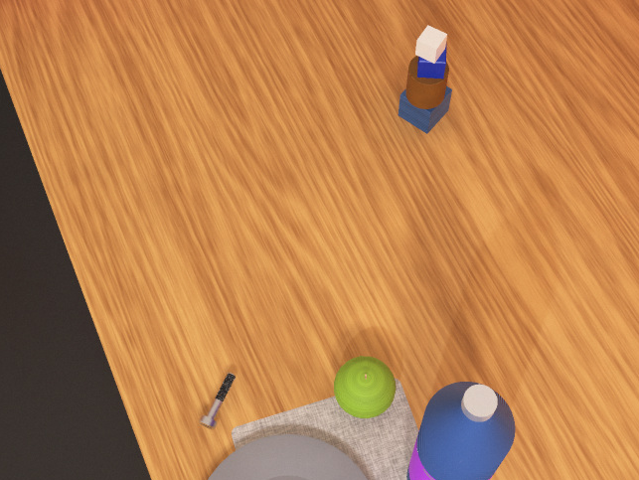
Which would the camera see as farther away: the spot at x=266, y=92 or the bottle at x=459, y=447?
The spot at x=266, y=92
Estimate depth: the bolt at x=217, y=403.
44 inches
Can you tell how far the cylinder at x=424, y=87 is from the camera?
48 inches
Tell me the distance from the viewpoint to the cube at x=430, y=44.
46 inches
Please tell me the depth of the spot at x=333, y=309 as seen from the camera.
47 inches
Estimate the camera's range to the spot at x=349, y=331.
46 inches
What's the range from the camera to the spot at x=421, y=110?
50 inches
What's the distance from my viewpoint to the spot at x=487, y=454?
33 inches
